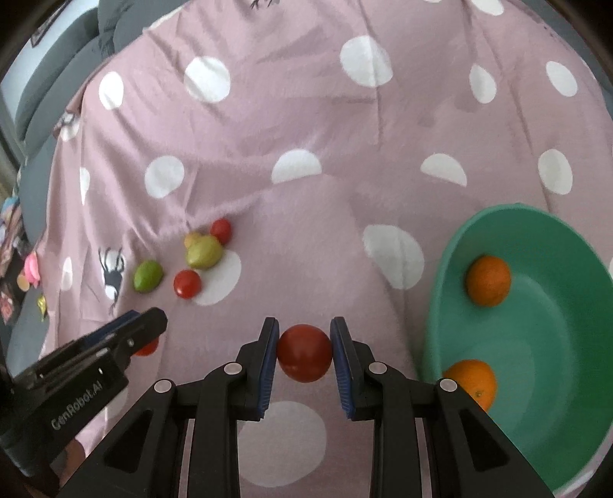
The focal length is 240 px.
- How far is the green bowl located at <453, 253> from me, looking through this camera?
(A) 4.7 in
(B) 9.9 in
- (A)
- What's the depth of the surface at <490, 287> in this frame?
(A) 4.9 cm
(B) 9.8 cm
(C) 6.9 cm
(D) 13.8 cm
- (D)
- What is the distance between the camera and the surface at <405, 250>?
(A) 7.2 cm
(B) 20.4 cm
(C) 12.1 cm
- (B)
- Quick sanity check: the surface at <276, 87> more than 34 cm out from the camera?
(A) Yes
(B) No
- (B)
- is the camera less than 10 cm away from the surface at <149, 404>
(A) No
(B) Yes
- (B)
